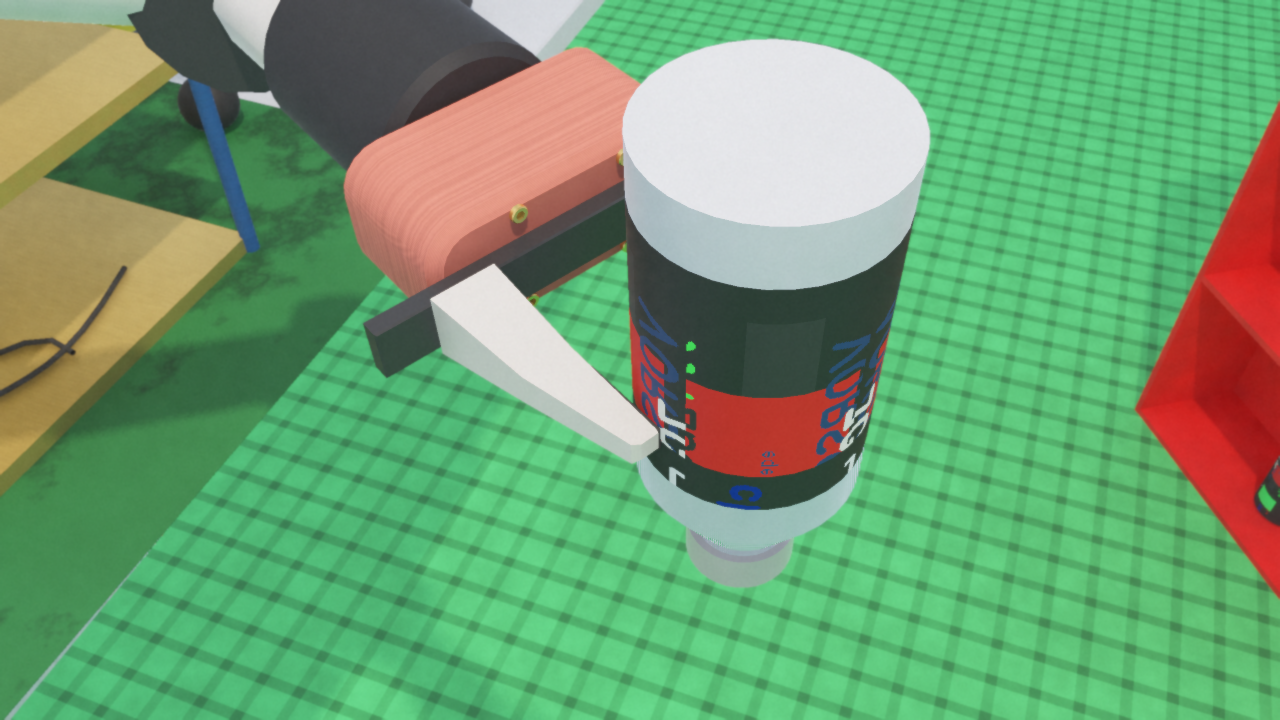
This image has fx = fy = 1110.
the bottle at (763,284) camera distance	19.7 centimetres
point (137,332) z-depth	70.1 centimetres
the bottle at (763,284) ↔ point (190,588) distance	155.4 centimetres
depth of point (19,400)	66.0 centimetres
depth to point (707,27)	267.9 centimetres
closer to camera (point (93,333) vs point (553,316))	point (93,333)
